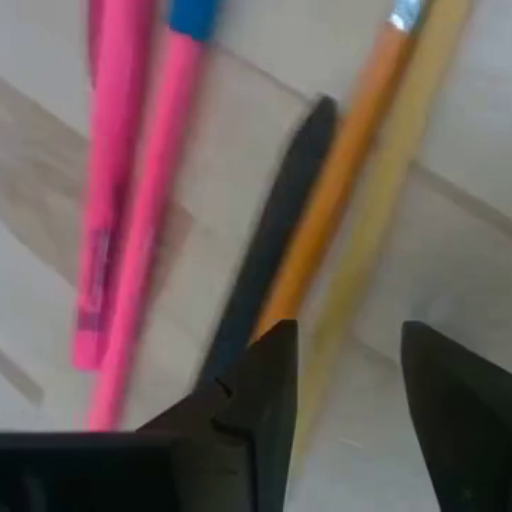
Which side of the yellow pencil at (384, 199) would I tap, right or left as seen in the image, to move it closer to the pink markers at (110, 157)?
right

Looking at this photo, which side of the yellow pencil at (384, 199) holds the pink markers at (110, 157), left or right?
left

